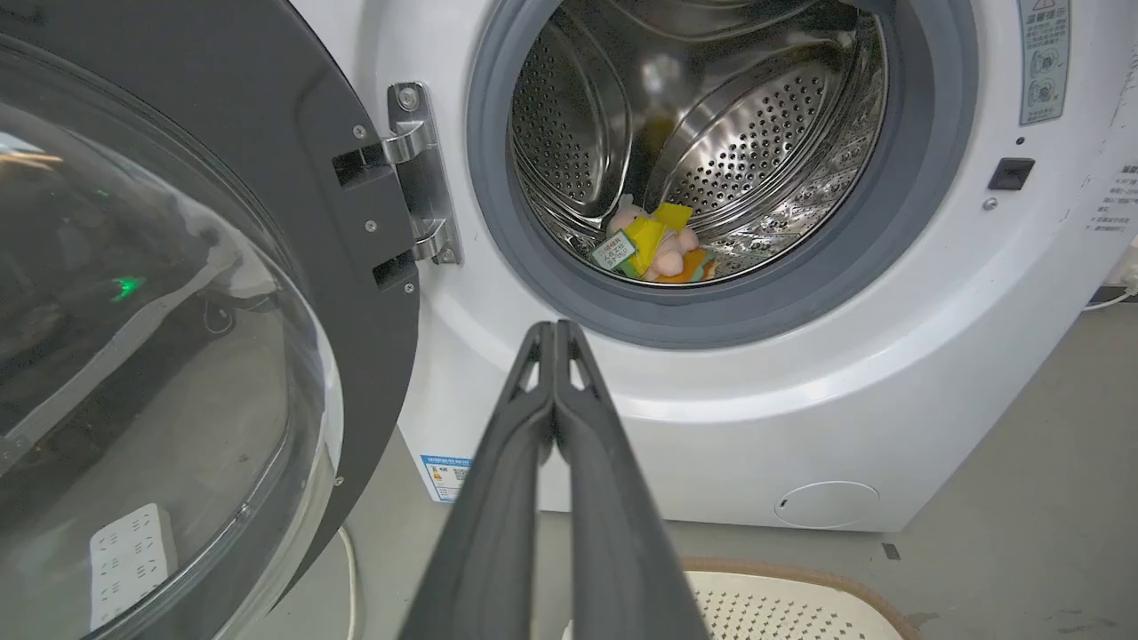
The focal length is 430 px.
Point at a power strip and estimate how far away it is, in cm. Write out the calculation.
Position in the image: (132, 543)
Edges: (100, 528), (145, 595)
Apparent size = √((145 − 100)² + (595 − 528)²) = 81 px
Physical size ≈ 4.8 cm
Distance = focal length × physical size ÷ apparent size = 430 × 4.8 ÷ 81 = 25.5 cm
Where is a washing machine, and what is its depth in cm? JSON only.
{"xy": [317, 180], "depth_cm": 24.3}
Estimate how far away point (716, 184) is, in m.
0.673
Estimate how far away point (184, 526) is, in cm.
26.9
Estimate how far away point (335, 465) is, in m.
0.234
